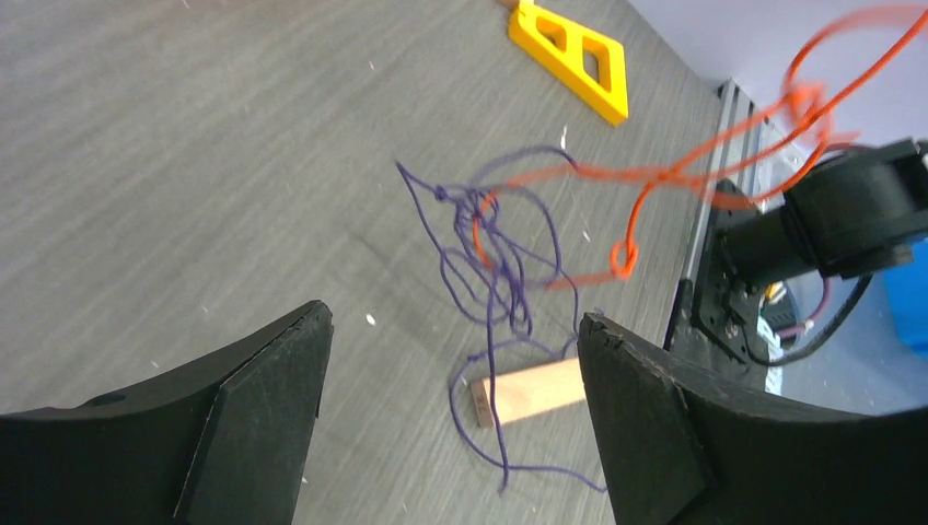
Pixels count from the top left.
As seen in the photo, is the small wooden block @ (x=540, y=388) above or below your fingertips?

below

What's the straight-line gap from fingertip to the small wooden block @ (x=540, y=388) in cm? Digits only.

14

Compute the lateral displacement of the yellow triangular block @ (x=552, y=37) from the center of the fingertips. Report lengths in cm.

8 to the right

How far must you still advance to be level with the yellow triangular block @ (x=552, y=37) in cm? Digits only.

35

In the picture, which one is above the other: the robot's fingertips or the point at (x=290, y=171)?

the point at (x=290, y=171)

